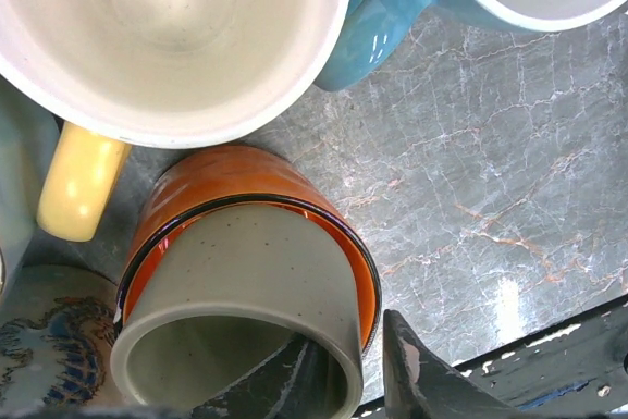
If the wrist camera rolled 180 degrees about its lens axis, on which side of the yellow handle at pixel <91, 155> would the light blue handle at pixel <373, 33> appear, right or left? Left.
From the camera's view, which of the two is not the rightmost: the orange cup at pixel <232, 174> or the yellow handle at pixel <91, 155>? The yellow handle.
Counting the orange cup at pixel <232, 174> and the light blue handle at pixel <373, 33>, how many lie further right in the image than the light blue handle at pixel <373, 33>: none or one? None.
